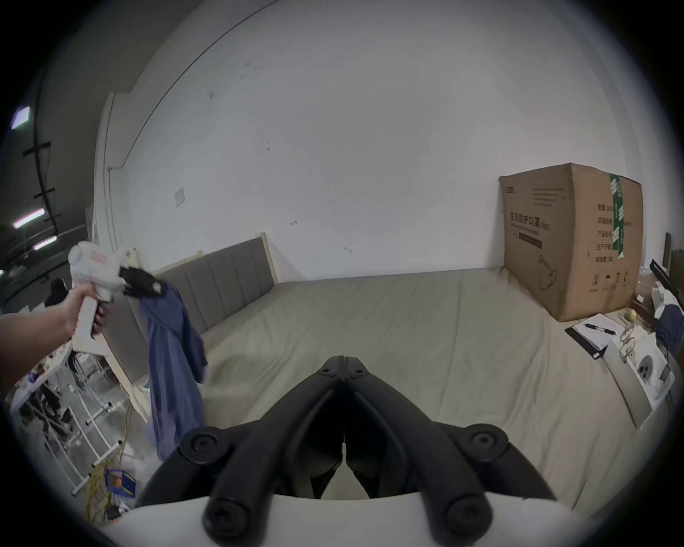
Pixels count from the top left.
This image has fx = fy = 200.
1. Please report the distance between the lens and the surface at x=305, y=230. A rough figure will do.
Approximately 127 cm
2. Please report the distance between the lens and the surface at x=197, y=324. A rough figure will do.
Approximately 81 cm
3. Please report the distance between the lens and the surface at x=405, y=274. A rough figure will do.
Approximately 110 cm
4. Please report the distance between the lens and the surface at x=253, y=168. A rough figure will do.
Approximately 123 cm
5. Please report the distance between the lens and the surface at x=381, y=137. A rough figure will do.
Approximately 93 cm
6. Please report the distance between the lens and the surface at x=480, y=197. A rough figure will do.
Approximately 86 cm
